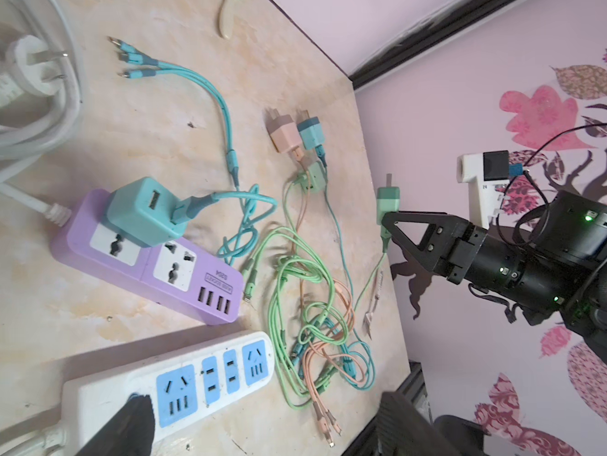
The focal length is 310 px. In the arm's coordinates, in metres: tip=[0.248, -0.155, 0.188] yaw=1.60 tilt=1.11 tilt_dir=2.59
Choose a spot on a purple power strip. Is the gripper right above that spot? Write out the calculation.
Purple power strip: at (90, 248)
Spot straight below the gripper: (78, 395)
Offset right in the image ≈ -0.012 m (measured parallel to the ground, though from here the point appears right of the landing spot)
Offset up in the image ≈ 0.084 m
Image right, in the arm's axes = (cos(yaw), sin(yaw)) = (cos(1.60), sin(1.60)) = (-0.029, 1.000)
Image up, in the arm's axes = (-sin(yaw), cos(yaw)) = (-1.000, -0.029)
Move = offset right · image right + offset up · image up = -0.012 · (-0.029, 1.000) + 0.084 · (-1.000, -0.029) = (-0.084, -0.014) m
New position = tip + move = (0.248, -0.155) + (-0.084, -0.014) = (0.164, -0.169) m
Distance to move = √((-0.084)² + (-0.014)²) = 0.085 m
Lined up (within 0.02 m)? 0.085 ≥ 0.02, so no
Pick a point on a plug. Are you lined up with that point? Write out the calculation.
Plug: at (142, 206)
Spot straight below the gripper: (78, 395)
Offset right in the image ≈ -0.002 m
Offset up in the image ≈ 0.101 m
Image right, in the arm's axes = (cos(yaw), sin(yaw)) = (cos(1.60), sin(1.60)) = (-0.029, 1.000)
Image up, in the arm's axes = (-sin(yaw), cos(yaw)) = (-1.000, -0.029)
Move = offset right · image right + offset up · image up = -0.002 · (-0.029, 1.000) + 0.101 · (-1.000, -0.029) = (-0.101, -0.005) m
New position = tip + move = (0.248, -0.155) + (-0.101, -0.005) = (0.147, -0.160) m
Distance to move = √((-0.101)² + (-0.005)²) = 0.101 m
Lined up (within 0.02 m)? 0.101 ≥ 0.02, so no
